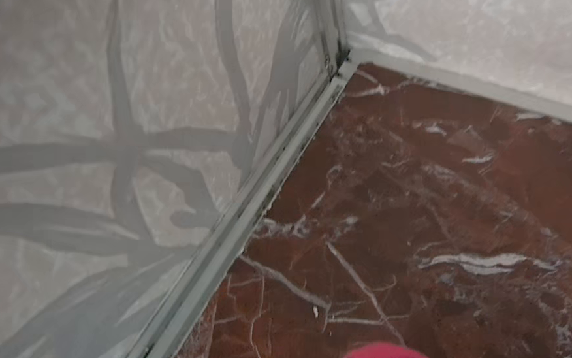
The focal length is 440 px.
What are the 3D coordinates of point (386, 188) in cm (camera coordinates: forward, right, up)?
(45.9, 10.9, -0.9)

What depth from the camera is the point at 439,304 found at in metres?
0.386

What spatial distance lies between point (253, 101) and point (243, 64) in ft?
0.162

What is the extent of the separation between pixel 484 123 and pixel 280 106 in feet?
0.852

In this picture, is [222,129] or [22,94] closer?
[22,94]

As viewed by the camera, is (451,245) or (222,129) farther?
(222,129)

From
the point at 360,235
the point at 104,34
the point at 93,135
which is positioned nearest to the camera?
the point at 104,34

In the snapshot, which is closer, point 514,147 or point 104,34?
point 104,34

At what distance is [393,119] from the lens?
50.2cm

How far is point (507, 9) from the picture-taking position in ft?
1.414

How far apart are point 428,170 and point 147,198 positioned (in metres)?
0.282

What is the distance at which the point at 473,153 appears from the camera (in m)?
0.452

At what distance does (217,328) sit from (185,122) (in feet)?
0.603

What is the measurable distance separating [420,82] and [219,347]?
0.351 m

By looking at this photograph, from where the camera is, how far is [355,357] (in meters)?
0.095

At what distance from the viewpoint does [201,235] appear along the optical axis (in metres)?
0.534

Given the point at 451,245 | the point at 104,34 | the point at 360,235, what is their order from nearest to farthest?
the point at 104,34 → the point at 451,245 → the point at 360,235

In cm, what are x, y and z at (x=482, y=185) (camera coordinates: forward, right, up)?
(43.1, 20.6, -0.7)

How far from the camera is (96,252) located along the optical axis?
423 mm

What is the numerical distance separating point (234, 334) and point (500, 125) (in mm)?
342

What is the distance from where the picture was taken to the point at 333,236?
1.461 ft

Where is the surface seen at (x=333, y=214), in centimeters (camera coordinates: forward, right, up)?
(45.9, 5.3, -3.3)

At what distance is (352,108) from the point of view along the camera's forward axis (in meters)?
0.525
